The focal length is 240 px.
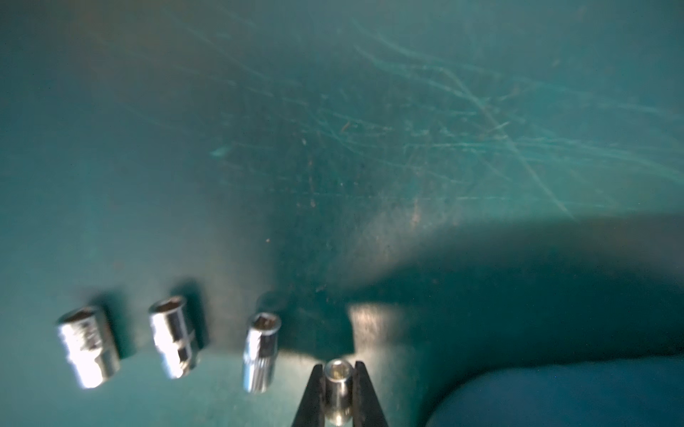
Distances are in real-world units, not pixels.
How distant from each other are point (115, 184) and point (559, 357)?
0.190m

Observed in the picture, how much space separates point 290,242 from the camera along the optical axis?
0.087 metres

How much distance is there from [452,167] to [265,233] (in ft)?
0.227

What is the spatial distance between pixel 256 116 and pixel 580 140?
110mm

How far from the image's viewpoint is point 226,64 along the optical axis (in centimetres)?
7.1

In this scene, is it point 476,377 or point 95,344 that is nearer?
point 95,344

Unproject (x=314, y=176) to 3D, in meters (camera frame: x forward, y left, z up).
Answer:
(0.081, 0.008, 0.015)

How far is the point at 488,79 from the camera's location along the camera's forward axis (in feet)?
0.248

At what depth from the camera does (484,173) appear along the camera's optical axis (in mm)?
84

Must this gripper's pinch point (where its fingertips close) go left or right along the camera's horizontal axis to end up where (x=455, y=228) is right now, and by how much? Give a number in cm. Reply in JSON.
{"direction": "right", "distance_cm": 4.4}

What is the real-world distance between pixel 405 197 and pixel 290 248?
0.147 ft

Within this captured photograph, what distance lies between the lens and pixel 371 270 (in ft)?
0.301

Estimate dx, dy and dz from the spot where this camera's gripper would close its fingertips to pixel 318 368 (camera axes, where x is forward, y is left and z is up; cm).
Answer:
(-0.7, 0.8, 0.1)

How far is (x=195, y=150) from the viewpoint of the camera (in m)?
0.076

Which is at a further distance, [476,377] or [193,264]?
[476,377]

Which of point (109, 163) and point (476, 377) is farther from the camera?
point (476, 377)

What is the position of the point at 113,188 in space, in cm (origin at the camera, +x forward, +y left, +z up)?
(7.8, 7.4, 1.1)

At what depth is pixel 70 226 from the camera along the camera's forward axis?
8.1cm

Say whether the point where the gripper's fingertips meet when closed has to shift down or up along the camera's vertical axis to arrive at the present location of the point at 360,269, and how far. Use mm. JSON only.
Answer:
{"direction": "up", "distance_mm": 34}

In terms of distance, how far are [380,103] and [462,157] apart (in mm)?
33

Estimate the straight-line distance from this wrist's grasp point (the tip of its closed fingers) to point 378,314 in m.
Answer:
0.023

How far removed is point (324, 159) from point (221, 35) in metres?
0.043

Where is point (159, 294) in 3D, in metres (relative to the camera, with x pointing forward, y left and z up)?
(0.090, 0.067, -0.025)

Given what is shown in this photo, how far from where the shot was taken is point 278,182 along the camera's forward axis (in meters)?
0.081

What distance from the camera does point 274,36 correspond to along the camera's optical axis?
6.9 centimetres
